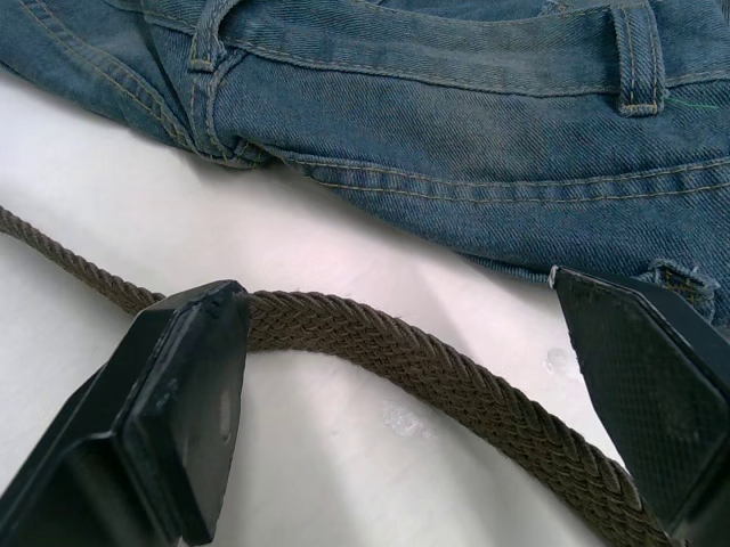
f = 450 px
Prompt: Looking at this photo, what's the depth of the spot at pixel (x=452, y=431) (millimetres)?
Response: 120 millimetres

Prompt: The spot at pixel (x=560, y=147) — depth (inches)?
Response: 6.3 inches

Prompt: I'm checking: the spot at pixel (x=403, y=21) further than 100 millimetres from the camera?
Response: yep

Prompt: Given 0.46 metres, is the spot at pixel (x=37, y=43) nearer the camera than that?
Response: yep

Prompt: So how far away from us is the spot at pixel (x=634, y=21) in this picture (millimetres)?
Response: 176 millimetres

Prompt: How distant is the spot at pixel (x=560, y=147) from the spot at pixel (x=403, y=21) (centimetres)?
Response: 9.2 centimetres

